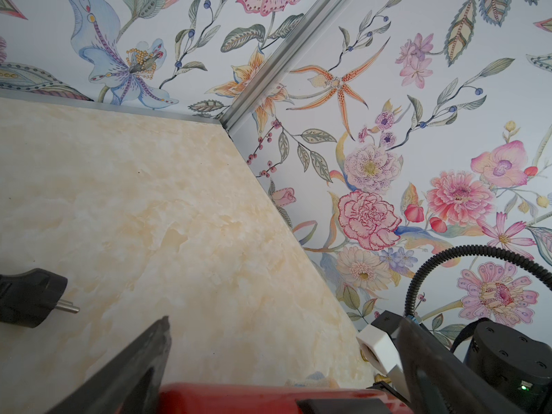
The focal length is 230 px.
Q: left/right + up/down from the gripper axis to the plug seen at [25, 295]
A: left by 19.6 cm, down by 4.9 cm
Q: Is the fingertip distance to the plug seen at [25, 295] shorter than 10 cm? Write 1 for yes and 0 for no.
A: 0
